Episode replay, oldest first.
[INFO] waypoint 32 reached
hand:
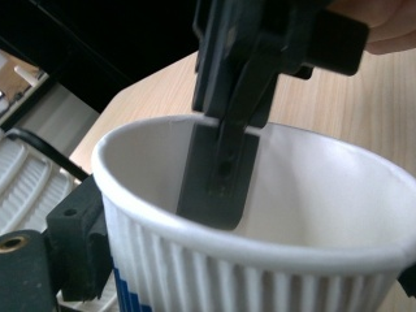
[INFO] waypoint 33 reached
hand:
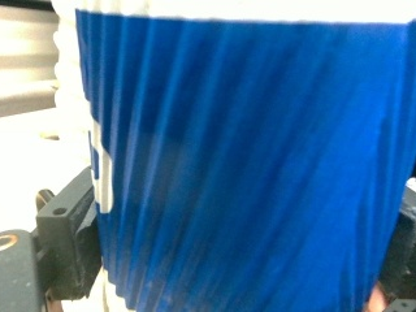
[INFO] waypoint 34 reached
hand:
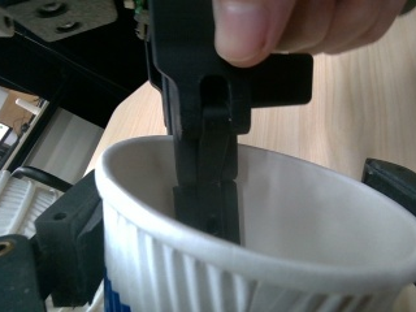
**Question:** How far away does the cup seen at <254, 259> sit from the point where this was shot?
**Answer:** In camera coordinates, the cup seen at <254, 259> has a depth of 4.4 cm.

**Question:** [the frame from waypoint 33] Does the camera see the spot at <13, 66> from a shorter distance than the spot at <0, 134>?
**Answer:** Nope.

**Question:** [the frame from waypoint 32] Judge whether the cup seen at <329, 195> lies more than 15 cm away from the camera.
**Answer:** Nope.

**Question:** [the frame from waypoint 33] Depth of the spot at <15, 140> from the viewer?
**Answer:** The distance between the lens and the spot at <15, 140> is 40.1 cm.

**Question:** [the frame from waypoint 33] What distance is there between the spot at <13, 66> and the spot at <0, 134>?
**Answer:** Measured point to point, the spot at <13, 66> and the spot at <0, 134> are 138.5 cm apart.

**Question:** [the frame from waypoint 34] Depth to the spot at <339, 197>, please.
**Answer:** The z-distance from the camera to the spot at <339, 197> is 8.6 cm.

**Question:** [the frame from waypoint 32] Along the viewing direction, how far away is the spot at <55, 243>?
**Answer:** The estimated depth of the spot at <55, 243> from the camera is 6.4 cm.

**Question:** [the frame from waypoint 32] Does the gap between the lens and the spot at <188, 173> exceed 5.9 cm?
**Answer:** Yep.

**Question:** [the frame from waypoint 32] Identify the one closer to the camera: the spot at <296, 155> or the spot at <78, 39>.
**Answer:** When the spot at <296, 155> and the spot at <78, 39> are compared by distance to the camera, the closer is the spot at <296, 155>.

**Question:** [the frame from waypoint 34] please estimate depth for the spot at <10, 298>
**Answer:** The depth of the spot at <10, 298> is 4.9 cm.

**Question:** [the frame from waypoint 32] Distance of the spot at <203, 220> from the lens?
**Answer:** Measured from the camera, the spot at <203, 220> is 9.7 cm away.

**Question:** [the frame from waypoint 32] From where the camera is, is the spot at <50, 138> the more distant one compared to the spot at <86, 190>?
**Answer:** Yep.

